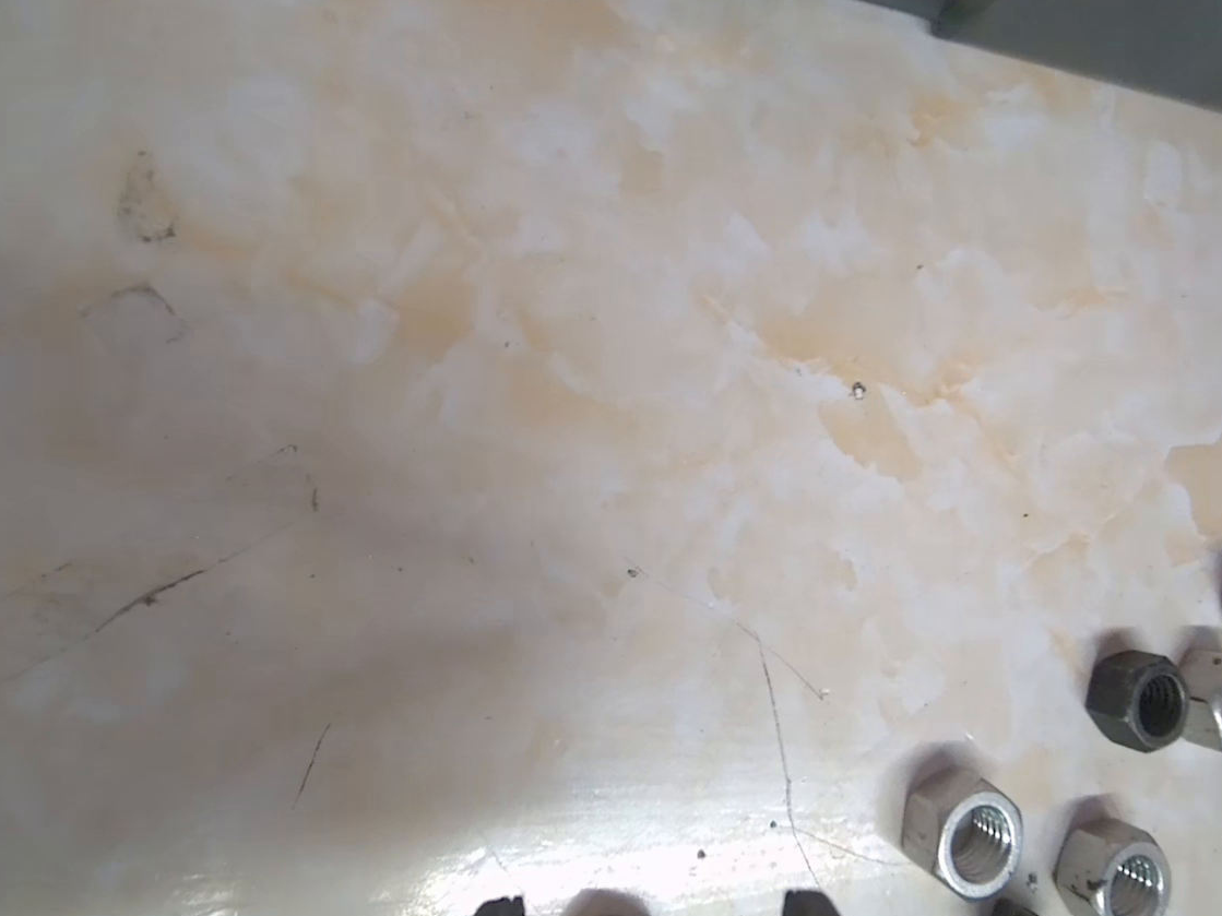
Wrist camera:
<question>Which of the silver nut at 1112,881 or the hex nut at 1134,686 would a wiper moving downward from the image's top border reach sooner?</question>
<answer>The hex nut</answer>
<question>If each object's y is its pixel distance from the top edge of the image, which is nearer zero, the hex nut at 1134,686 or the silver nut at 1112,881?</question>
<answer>The hex nut</answer>
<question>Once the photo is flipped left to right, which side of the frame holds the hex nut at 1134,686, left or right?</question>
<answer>Left</answer>
